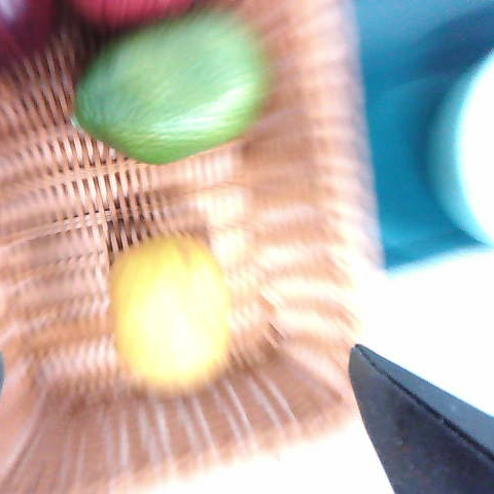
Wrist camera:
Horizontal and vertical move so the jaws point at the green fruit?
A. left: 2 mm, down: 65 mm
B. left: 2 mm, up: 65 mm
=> B
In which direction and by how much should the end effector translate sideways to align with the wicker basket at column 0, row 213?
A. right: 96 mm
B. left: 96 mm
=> B
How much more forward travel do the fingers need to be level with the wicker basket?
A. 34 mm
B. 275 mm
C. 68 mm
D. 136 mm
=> D
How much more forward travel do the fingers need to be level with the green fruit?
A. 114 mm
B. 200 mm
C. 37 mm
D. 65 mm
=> A
